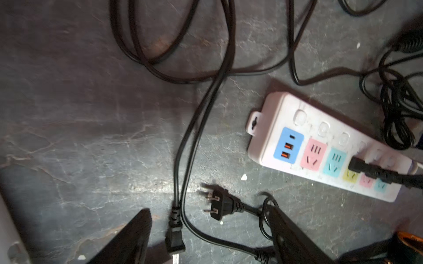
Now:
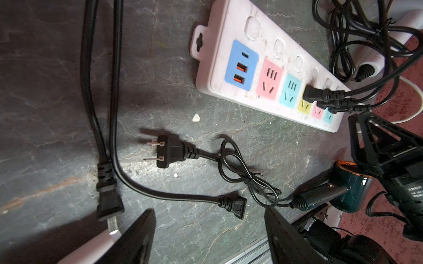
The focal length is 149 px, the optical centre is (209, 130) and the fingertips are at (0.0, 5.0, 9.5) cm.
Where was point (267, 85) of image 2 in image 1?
[311, 158]
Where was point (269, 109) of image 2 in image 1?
[311, 178]
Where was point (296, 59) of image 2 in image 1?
[341, 135]
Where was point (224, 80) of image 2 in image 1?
[273, 156]
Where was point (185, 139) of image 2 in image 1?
[233, 194]
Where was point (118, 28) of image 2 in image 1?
[204, 120]
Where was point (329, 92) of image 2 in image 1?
[378, 169]
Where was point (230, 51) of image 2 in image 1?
[280, 135]
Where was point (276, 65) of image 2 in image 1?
[321, 142]
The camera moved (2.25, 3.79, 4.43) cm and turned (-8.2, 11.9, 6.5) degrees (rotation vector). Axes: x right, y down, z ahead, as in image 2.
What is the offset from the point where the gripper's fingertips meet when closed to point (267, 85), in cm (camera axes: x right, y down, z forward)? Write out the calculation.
Same point in image 1: (311, 158)
Lens distortion: small, but non-square pixels can throw off triangulation
Depth ~ 15.9 cm
Right of the camera ~ 6.1 cm
Down from the camera ~ -4.6 cm
From the fingertips = (right, down, depth) - fingertips = (6.1, -4.6, 15.9) - (0.0, 5.0, 9.5) = (6.1, -9.6, 6.4) cm
If I closed now, would that point be between the fingertips? no
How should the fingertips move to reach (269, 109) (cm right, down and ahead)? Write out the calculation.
Same point in image 1: (311, 178)
Lens distortion: small, but non-square pixels can throw off triangulation
Depth ~ 17.1 cm
Right of the camera = (x - centre x) * depth / focal length = (269 - 209) * 17.1 / 149 = 6.9 cm
Down from the camera = (y - centre y) * depth / focal length = (109 - 130) * 17.1 / 149 = -2.4 cm
From the fingertips = (right, down, depth) - fingertips = (6.9, -2.4, 17.1) - (0.0, 5.0, 9.5) = (6.9, -7.4, 7.6) cm
If I closed now, would that point be between the fingertips? no
